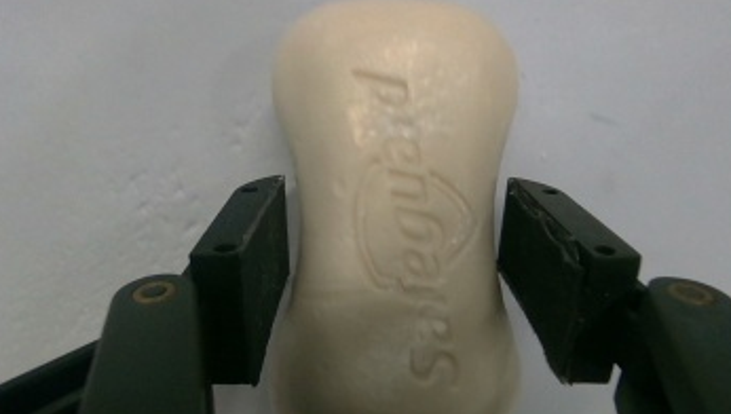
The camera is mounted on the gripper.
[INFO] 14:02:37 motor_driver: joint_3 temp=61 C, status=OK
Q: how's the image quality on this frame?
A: It's a bit soft and low-res, with fairly dim, even lighting.
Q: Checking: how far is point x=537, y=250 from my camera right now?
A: ~8.1 centimeters
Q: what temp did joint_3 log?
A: 61 C
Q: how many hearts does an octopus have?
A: An octopus has three hearts.
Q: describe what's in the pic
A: A cream-colored bar of soap with embossed lettering sits on a pale surface between two dark gripper fingers.
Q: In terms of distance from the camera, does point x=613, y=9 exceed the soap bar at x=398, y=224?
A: yep
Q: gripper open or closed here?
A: It's open, with its fingers on either side of the bar.
